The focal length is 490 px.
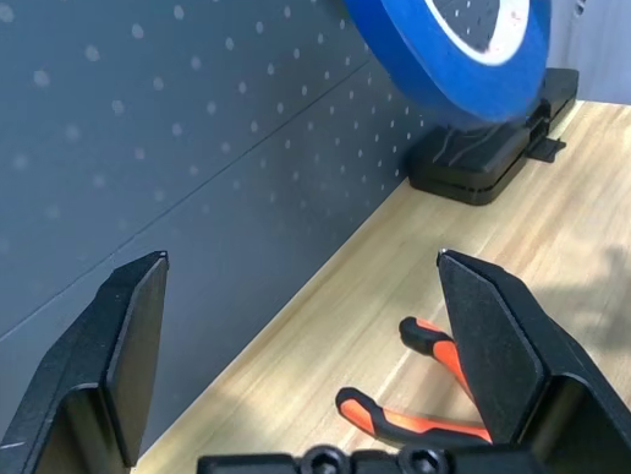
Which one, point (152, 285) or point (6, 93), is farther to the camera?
point (6, 93)

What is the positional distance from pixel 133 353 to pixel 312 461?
0.048 metres

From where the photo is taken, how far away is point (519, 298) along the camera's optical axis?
99mm

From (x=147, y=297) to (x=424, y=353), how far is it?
254 millimetres

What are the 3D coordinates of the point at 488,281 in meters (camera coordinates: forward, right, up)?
(0.106, 0.037, -0.010)

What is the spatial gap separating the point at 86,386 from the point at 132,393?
16mm

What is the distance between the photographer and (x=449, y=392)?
0.984 feet

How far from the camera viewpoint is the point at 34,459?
0.206 feet

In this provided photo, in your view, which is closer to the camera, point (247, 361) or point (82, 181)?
point (82, 181)

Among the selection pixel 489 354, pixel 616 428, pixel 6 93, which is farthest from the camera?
pixel 6 93

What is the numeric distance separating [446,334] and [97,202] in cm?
23.0

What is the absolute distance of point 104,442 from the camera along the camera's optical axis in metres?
0.082

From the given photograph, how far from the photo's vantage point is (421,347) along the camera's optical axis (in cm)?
32.4

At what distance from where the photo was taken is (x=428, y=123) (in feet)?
1.646

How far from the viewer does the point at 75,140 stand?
8.49 inches

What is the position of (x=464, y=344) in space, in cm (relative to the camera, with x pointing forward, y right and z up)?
(11.6, 3.6, -2.6)

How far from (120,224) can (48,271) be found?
0.042 m

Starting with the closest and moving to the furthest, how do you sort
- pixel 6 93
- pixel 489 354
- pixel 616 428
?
pixel 616 428
pixel 489 354
pixel 6 93

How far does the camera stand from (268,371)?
0.331 meters

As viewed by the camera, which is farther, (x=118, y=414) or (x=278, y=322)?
(x=278, y=322)

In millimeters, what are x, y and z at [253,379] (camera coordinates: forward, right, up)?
(327, -43, -98)

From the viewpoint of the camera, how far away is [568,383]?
8.1cm
